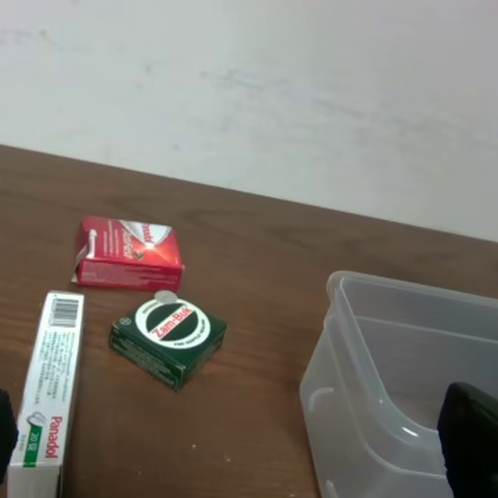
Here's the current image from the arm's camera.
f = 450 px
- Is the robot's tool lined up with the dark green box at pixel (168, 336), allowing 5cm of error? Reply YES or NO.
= NO
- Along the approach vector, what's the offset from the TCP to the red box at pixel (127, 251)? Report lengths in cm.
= 27.5
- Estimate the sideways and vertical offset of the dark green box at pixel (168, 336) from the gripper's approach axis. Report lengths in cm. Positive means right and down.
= -3.4, 12.3
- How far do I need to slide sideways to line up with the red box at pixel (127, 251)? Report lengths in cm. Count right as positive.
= -7.6
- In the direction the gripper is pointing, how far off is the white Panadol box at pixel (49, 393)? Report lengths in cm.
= 10.1
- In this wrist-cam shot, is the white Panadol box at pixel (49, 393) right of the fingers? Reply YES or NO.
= NO
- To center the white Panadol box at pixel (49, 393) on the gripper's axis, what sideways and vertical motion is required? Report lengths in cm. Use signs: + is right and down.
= -8.4, 9.2
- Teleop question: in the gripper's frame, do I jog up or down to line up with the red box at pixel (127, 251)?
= down
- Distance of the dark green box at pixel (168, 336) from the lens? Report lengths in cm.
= 31.9
